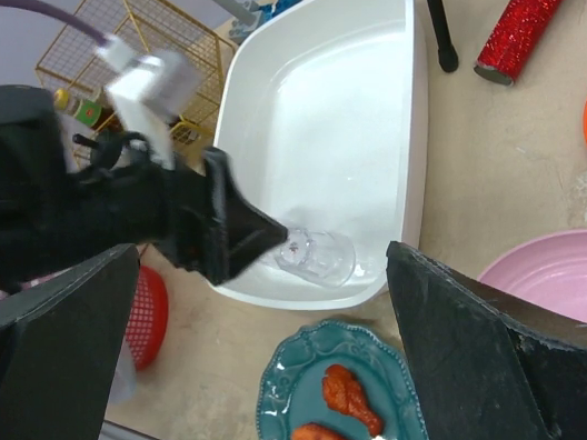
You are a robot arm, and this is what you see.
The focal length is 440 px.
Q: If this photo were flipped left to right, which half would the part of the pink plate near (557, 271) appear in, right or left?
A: left
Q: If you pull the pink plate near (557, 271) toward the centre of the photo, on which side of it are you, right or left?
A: left
